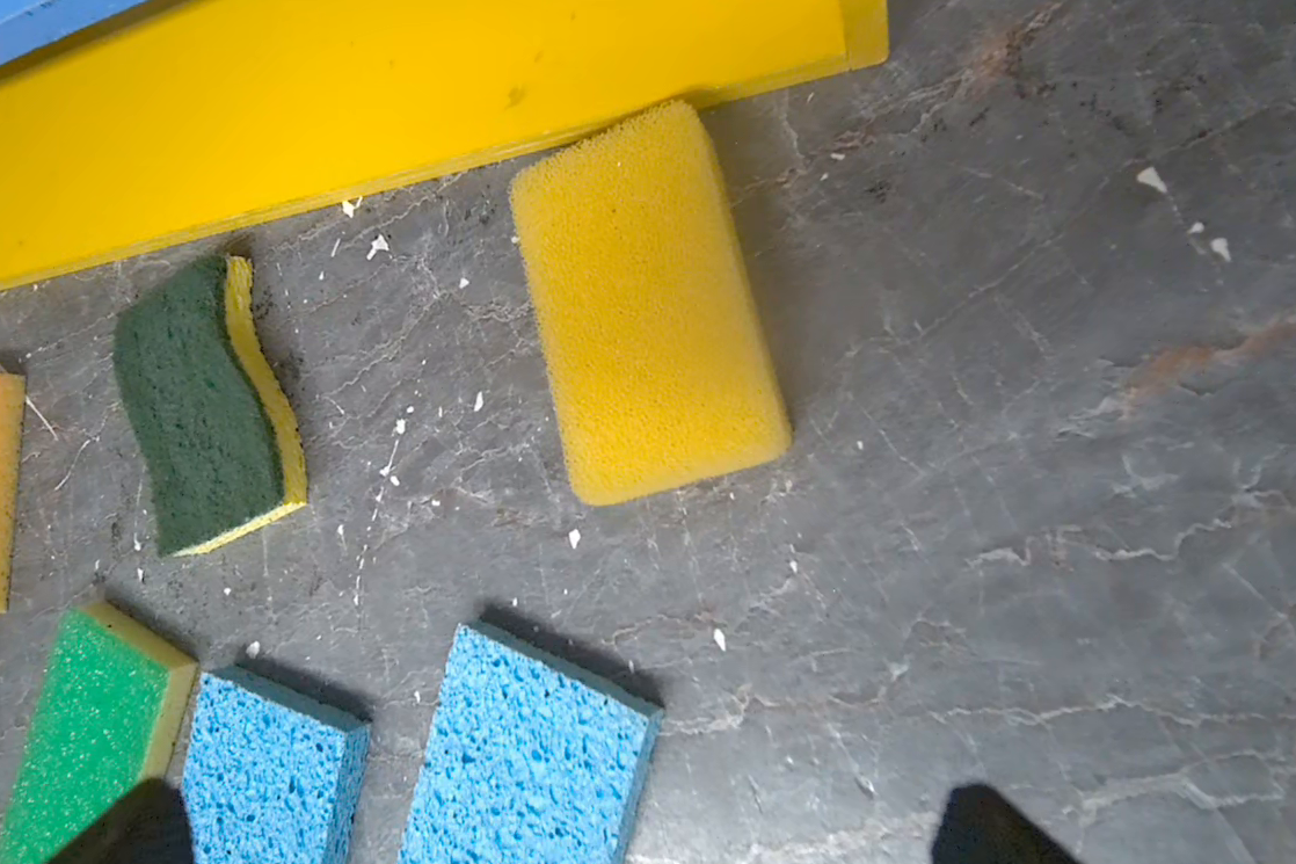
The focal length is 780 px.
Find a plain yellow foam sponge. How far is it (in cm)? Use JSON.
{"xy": [650, 329], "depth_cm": 24.9}
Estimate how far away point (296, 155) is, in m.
0.338
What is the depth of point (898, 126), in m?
0.250
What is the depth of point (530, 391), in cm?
29.3
